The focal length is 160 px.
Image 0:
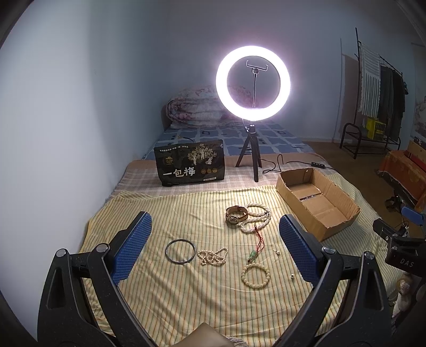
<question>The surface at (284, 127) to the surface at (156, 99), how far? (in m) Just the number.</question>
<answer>1.49</answer>
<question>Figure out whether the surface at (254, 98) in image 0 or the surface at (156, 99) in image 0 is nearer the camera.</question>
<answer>surface at (254, 98) in image 0</answer>
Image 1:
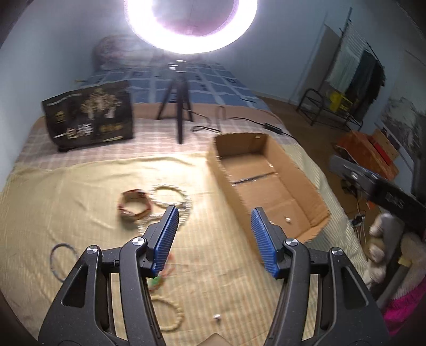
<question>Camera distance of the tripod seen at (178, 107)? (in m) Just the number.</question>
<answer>0.37</answer>
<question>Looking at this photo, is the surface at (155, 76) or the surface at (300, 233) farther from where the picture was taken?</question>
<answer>surface at (155, 76)</answer>
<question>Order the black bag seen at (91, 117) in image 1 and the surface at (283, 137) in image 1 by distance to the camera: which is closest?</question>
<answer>black bag seen at (91, 117) in image 1</answer>
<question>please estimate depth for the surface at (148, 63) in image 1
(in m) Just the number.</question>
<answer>0.85</answer>
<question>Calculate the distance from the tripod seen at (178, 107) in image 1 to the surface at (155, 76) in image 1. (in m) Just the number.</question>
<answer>0.57</answer>
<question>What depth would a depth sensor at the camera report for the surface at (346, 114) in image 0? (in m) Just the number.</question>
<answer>1.70</answer>
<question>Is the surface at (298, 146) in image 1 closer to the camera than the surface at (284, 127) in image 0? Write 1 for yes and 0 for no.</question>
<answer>1</answer>
